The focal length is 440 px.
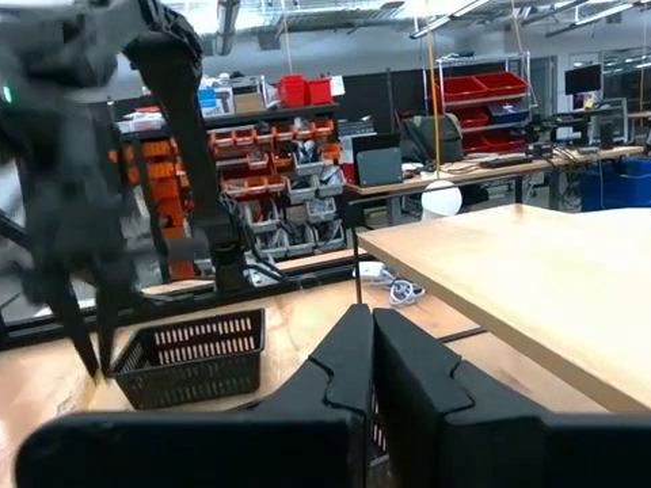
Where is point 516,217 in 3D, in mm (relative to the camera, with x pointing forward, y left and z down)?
(431, -188, -26)

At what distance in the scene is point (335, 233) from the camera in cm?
243.0

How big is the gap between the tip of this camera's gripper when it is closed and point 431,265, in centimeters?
23.4

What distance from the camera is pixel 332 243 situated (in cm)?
240.8

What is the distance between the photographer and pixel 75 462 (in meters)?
0.036

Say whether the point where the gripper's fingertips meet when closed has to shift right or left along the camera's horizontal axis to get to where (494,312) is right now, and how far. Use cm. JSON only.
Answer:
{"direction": "right", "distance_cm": 8.2}

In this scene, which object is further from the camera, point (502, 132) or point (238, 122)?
point (502, 132)

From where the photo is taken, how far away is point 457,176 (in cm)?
237.4

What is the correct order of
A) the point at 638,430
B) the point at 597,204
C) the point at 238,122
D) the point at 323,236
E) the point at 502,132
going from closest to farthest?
the point at 638,430, the point at 238,122, the point at 323,236, the point at 597,204, the point at 502,132

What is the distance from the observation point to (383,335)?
8.6 cm

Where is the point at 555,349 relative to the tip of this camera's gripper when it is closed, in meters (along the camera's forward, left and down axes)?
(0.087, -0.093, 0.028)

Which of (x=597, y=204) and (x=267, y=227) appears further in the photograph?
(x=597, y=204)

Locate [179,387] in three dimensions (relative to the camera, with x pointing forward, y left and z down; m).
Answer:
(0.440, 0.147, 0.144)

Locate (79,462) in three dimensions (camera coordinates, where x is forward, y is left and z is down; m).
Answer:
(0.036, 0.020, 0.018)

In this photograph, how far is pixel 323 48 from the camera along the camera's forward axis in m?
4.095

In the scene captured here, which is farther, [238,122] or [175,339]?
[238,122]

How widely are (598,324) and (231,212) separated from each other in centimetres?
55.1

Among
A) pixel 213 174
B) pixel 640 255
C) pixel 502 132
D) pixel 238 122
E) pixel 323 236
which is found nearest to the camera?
pixel 640 255

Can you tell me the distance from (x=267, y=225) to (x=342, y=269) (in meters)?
1.609

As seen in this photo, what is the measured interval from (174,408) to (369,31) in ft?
14.098

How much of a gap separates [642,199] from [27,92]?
3224 mm

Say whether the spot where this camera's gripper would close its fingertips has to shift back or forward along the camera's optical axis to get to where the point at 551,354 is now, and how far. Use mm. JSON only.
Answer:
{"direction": "forward", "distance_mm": 86}

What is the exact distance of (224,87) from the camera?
221.9cm

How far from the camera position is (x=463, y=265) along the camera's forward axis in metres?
0.320

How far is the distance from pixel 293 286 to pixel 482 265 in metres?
0.457

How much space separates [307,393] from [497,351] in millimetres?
463

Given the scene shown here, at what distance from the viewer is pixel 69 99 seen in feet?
1.037
